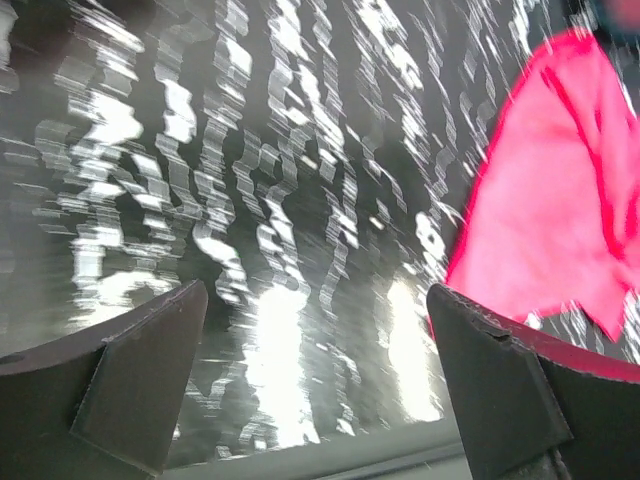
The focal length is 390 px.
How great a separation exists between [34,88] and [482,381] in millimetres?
375

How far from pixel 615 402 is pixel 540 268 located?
1.408ft

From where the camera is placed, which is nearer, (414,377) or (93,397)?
(93,397)

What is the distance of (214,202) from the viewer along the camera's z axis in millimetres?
340

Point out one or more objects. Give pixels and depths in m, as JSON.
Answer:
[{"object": "shirt", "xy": [550, 199], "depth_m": 0.446}]

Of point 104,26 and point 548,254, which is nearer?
point 104,26

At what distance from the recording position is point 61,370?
0.07 meters

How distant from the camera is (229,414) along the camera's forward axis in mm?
321

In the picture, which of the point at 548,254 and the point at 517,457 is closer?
the point at 517,457

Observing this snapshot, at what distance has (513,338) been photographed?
0.09 meters

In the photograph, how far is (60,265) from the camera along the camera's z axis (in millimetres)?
296

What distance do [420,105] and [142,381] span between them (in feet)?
1.33

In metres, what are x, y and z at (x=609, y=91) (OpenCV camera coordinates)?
(0.352, -0.186, 0.471)

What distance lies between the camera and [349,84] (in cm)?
40.0

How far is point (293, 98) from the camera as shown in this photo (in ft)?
1.24

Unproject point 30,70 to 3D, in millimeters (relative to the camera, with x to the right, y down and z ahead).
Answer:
(-232, -138, 308)

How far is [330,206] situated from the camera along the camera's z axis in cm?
37.5

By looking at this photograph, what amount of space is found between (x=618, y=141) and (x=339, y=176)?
1.169 feet
